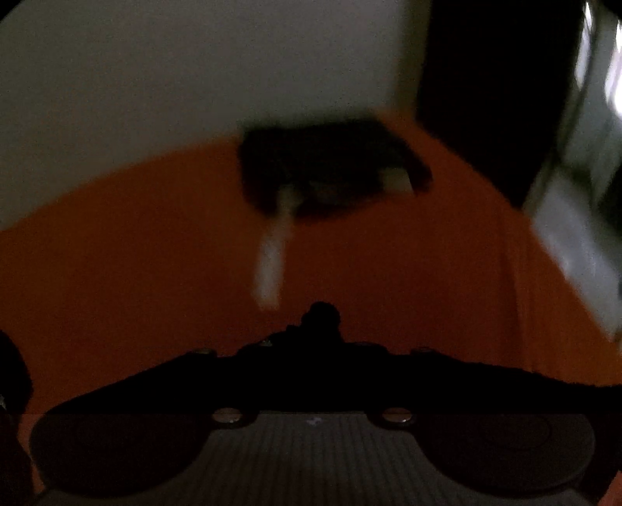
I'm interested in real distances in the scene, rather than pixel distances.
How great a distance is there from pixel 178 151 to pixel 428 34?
95.9 cm

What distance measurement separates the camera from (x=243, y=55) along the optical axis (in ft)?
2.038

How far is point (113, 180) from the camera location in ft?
1.580

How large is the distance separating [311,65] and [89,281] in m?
0.814

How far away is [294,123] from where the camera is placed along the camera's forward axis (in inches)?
22.17

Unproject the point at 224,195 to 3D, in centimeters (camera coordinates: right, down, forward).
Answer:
(-16.5, -12.9, 47.5)

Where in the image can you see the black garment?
(321, 315)

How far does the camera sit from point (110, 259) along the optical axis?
0.375 m

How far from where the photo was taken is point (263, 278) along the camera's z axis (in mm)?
369

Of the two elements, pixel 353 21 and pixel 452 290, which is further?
pixel 353 21

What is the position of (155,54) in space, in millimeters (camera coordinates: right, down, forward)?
(-418, -550, 499)

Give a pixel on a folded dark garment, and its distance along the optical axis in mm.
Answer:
[331,167], 485 mm

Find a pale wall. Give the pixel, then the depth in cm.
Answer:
(156, 78), 54.9 cm

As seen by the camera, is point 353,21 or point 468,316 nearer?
point 468,316

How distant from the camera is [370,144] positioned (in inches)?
21.49

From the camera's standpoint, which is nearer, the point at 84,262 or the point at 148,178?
the point at 84,262

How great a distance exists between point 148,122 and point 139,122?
0.088 ft

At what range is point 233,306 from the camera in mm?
343

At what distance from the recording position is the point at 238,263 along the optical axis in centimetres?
38.3

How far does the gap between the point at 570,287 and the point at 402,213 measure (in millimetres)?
372

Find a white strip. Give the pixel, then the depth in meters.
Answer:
[270,265], 0.381 meters
